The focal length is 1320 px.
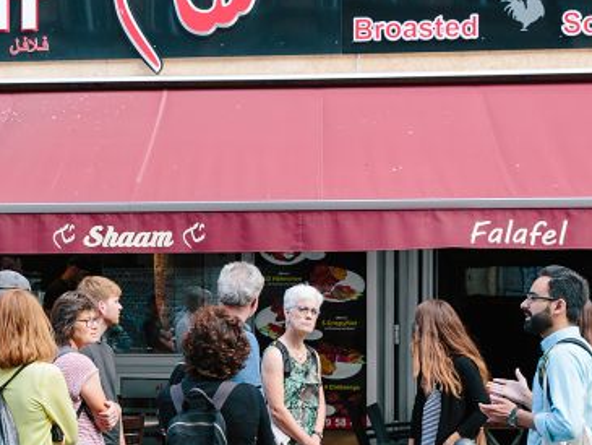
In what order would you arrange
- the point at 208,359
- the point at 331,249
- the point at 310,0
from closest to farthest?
the point at 208,359 → the point at 331,249 → the point at 310,0

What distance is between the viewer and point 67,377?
5.78 m

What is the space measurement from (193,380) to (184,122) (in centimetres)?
504

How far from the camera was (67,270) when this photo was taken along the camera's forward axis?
36.1 feet

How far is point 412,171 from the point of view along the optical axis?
903 cm

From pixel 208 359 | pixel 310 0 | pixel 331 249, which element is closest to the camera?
pixel 208 359

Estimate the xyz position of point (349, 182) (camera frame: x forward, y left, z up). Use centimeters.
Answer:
(885, -35, 26)

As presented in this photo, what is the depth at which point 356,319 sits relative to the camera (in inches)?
424

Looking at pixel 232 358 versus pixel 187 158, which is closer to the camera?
pixel 232 358

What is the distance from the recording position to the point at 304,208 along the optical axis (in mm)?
8394

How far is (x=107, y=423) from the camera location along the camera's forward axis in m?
5.86

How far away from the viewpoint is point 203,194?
8.66m

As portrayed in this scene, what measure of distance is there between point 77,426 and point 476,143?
4.80 m

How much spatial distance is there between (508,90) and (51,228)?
3837mm

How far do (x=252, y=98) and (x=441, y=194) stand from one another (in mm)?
2207

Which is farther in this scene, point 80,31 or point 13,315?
point 80,31

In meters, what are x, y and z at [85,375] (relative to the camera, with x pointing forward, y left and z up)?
(5.80, 0.94, -0.68)

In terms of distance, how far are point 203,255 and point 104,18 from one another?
2096 millimetres

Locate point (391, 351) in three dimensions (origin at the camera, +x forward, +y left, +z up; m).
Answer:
(10.75, -0.78, -1.05)

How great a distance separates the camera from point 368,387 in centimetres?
1066

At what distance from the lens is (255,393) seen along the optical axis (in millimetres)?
5058

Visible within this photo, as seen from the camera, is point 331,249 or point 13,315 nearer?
point 13,315

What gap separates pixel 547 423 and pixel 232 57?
579 cm
